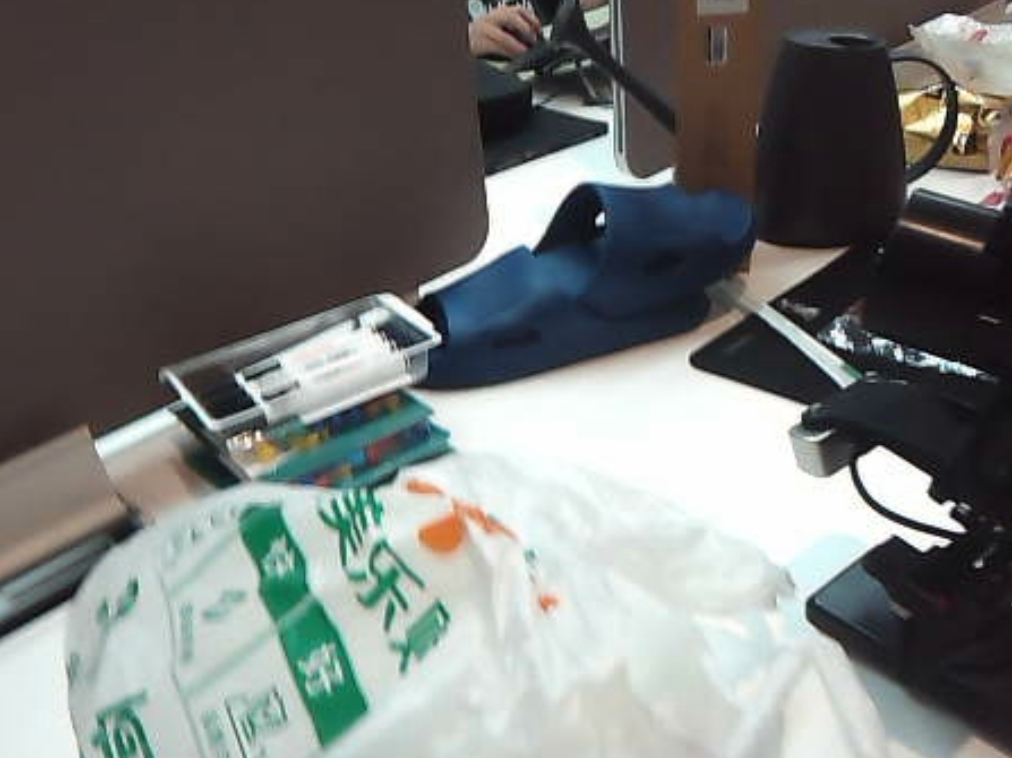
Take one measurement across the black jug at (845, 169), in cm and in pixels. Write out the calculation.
True size: about 18.3 cm
Endpoints: (826, 247), (879, 37)
Size in pixels = sqrt((879 - 826)^2 + (247 - 37)^2) = 217 px
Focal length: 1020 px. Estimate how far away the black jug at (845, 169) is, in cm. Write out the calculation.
Depth = focal length * true size / size in pixels = 1020 * 18.3 / 217 = 86.0 cm
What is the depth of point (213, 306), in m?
0.78
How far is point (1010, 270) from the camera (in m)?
0.38
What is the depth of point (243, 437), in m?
0.67
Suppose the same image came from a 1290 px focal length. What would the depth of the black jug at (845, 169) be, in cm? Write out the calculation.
Depth = focal length * true size / size in pixels = 1290 * 18.3 / 217 = 108.8 cm
